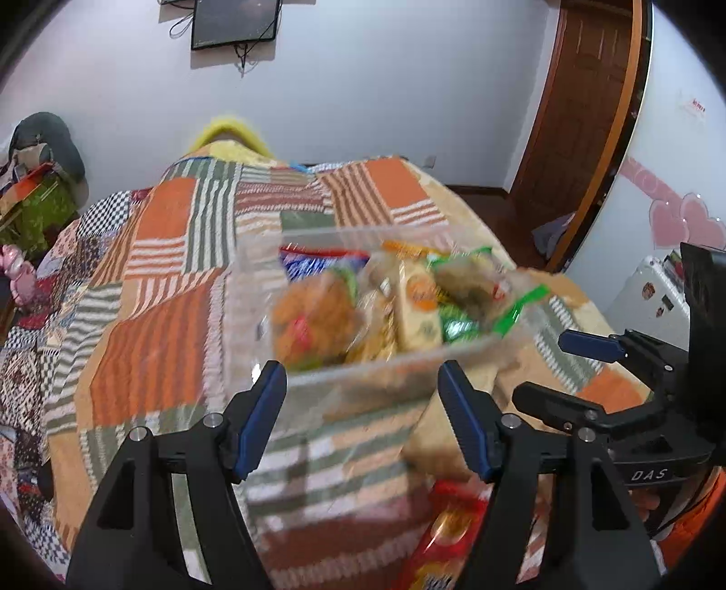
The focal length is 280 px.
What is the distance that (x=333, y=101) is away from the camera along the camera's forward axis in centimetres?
122.2

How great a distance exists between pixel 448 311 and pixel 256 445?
198 millimetres

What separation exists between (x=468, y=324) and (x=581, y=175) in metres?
1.97

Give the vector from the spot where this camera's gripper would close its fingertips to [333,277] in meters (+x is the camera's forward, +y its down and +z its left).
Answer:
(0.054, -0.045, 0.020)

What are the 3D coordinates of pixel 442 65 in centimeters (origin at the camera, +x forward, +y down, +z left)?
(120.0, -136.3, -47.1)

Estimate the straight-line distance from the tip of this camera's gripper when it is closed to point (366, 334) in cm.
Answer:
7.3

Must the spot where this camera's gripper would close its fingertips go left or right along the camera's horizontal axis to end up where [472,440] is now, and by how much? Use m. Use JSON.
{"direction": "right", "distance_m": 0.034}

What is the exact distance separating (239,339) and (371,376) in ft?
0.48

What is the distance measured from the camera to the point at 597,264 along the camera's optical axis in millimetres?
964

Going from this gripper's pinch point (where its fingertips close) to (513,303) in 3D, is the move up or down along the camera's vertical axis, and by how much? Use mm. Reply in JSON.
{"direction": "up", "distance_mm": 27}

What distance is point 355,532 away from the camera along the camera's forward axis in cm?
14.0

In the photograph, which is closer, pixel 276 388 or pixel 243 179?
pixel 276 388

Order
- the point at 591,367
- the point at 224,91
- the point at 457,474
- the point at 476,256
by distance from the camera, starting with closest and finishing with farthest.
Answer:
1. the point at 457,474
2. the point at 476,256
3. the point at 591,367
4. the point at 224,91

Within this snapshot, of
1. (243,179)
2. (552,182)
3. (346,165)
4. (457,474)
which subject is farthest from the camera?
(552,182)

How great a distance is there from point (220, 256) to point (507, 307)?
0.44 m

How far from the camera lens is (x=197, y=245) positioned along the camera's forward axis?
0.44 meters

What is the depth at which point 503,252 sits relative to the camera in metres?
0.54

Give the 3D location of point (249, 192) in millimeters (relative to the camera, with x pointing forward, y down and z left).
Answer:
(512, -208, 234)

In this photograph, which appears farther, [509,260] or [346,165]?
[346,165]

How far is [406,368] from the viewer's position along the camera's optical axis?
0.18 meters

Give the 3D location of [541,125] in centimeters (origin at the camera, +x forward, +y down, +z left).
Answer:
(151.1, -128.1, -135.3)

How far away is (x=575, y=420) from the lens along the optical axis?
0.303 feet

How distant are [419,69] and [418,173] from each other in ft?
3.78

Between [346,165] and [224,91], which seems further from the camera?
[224,91]

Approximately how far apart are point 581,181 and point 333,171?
178.0cm

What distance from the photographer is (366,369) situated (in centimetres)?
16.5

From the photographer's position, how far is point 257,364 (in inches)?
6.59
